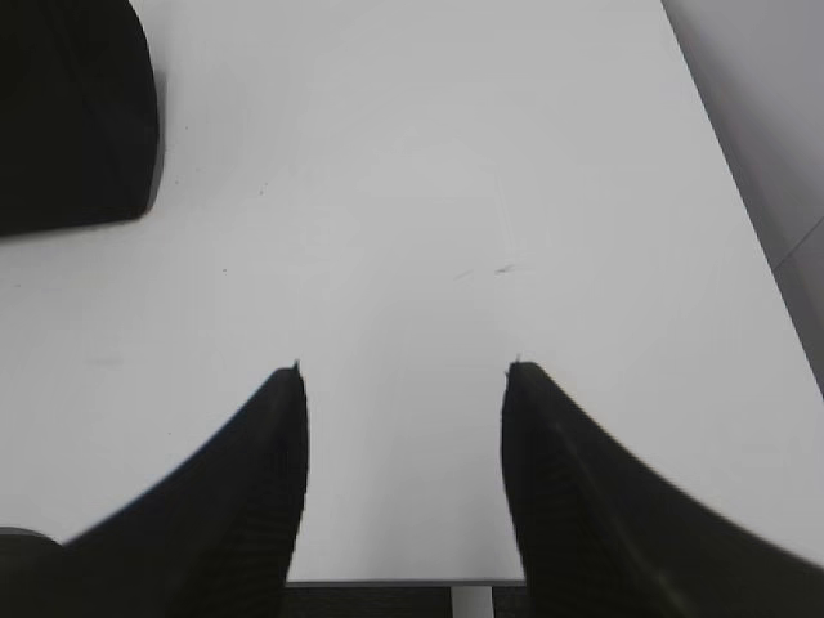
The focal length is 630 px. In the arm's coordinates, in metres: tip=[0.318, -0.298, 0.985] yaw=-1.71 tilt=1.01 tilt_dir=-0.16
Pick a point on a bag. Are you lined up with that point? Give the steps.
Bag: at (71, 115)
Going straight down, the gripper lands at: (386, 589)
Offset right in the image ~ -0.170 m
Offset up in the image ~ 0.221 m
Image right, in the arm's axes = (cos(yaw), sin(yaw)) = (cos(-1.71), sin(-1.71)) = (-0.139, -0.990)
Image up, in the arm's axes = (-sin(yaw), cos(yaw)) = (0.990, -0.139)
Move = offset right * image right + offset up * image up = -0.170 * (-0.139, -0.990) + 0.221 * (0.990, -0.139) = (0.242, 0.138) m
Goal = tip + move = (0.318, -0.298) + (0.242, 0.138) = (0.560, -0.160) m
Length of the move = sqrt(0.242**2 + 0.138**2) = 0.279 m
Lined up (within 0.02 m)? 0.279 >= 0.02, so no
